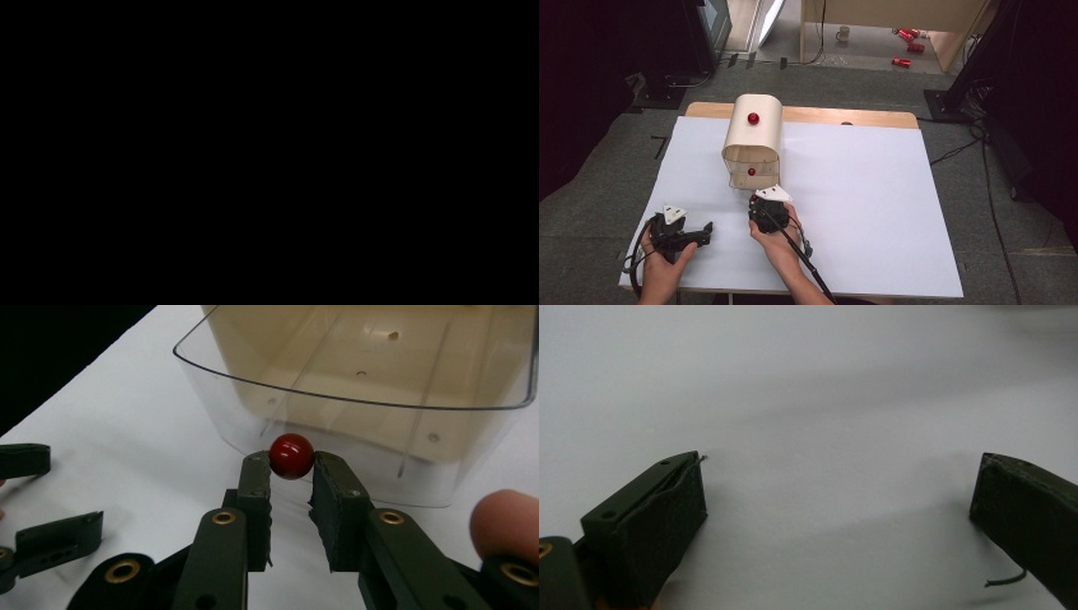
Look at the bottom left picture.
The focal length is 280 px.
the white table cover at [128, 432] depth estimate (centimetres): 22
